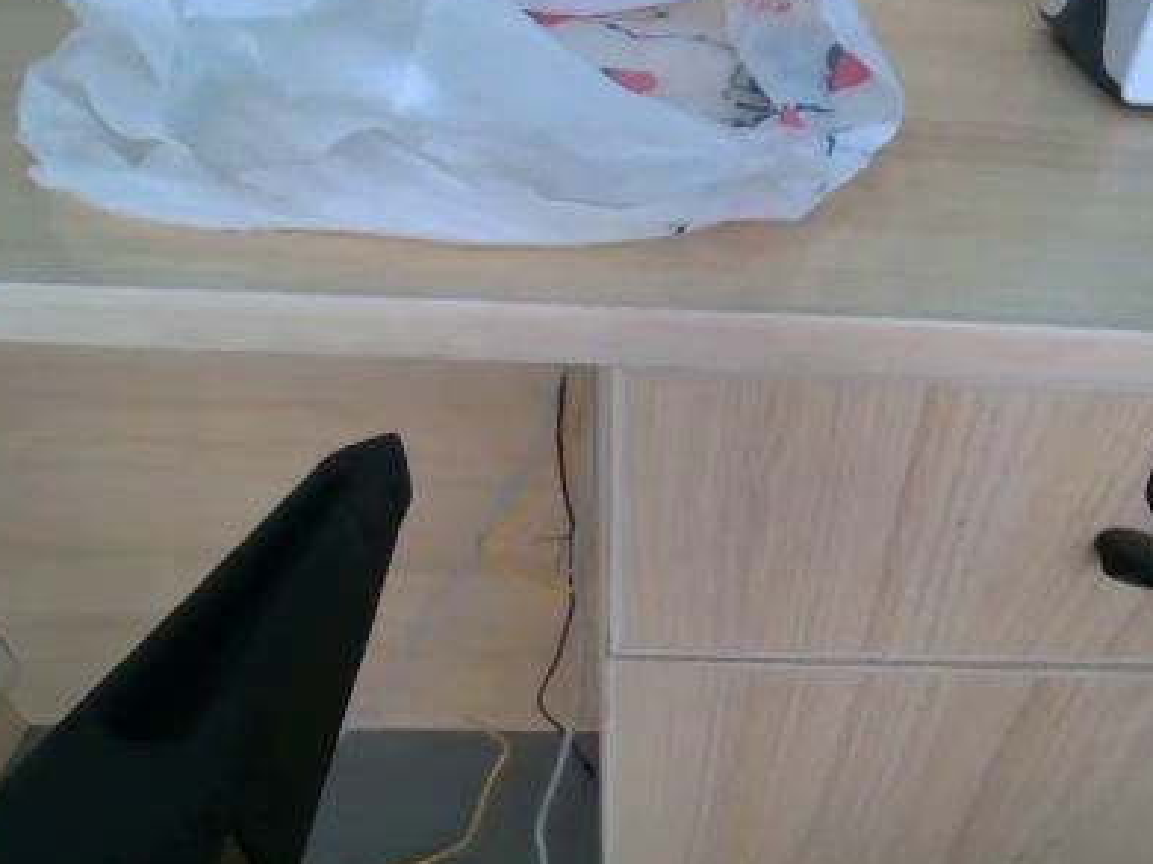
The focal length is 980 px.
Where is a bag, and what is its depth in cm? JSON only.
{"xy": [452, 89], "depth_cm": 20.3}
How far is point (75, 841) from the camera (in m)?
0.069
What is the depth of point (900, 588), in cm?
32.6
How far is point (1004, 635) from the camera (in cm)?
34.3
